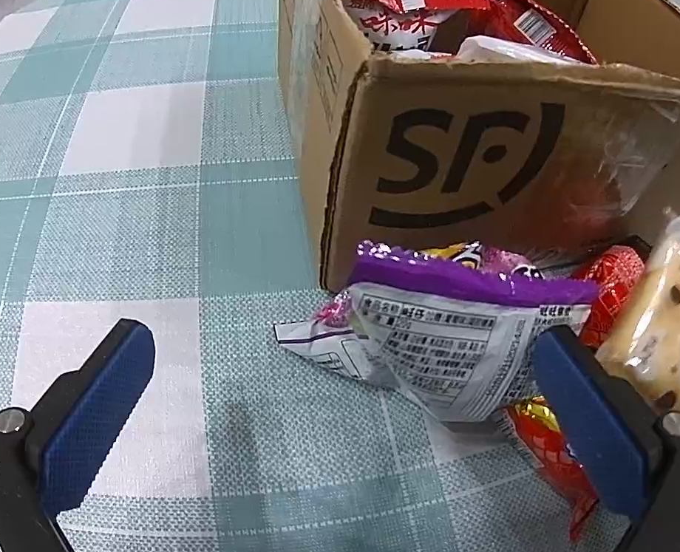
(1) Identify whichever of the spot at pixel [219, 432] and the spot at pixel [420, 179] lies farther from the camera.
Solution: The spot at pixel [219, 432].
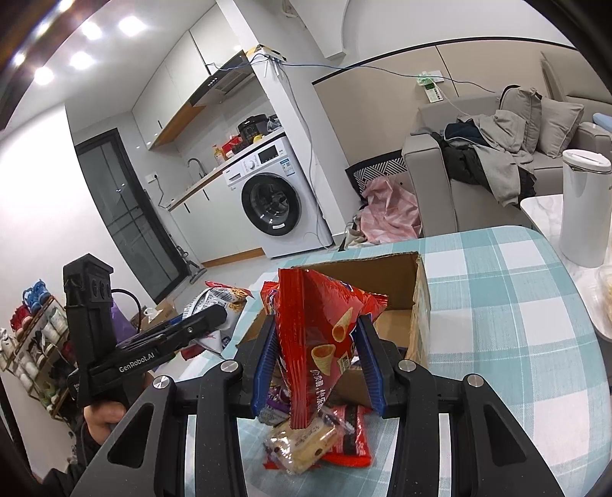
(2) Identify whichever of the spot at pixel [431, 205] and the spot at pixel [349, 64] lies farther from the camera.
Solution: The spot at pixel [349, 64].
